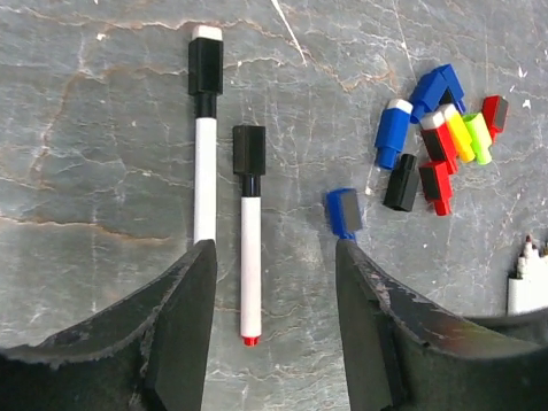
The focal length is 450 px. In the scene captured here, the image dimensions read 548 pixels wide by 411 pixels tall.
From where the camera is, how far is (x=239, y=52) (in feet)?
0.700

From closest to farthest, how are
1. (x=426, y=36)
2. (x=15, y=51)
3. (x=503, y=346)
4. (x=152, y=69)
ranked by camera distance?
(x=503, y=346)
(x=15, y=51)
(x=152, y=69)
(x=426, y=36)

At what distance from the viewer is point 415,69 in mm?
275

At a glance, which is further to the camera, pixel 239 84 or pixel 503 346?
pixel 239 84

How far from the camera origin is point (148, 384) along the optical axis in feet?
0.243

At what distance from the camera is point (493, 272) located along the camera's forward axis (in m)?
0.325

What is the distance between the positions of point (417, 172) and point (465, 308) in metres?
0.105

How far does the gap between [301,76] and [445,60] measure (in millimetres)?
117

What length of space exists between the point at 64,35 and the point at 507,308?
0.337 m

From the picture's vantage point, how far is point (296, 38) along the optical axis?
0.230m

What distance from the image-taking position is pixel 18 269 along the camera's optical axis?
0.560 ft

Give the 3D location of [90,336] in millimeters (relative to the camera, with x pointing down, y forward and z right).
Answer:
(22, 76, -31)

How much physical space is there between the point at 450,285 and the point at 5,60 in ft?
0.915

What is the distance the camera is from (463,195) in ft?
0.996

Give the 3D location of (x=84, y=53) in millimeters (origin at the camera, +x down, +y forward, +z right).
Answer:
(-61, 179, -76)

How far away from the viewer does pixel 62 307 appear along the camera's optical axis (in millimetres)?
179

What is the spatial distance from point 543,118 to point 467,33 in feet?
0.367

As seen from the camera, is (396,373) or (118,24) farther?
(118,24)

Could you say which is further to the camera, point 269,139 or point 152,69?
point 269,139

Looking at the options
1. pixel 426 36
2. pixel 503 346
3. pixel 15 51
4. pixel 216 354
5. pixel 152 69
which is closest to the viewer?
pixel 503 346

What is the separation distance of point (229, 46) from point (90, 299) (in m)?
0.128

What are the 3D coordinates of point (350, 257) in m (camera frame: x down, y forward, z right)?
(0.014, 0.123, 0.021)

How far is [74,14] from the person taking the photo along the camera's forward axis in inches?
6.93
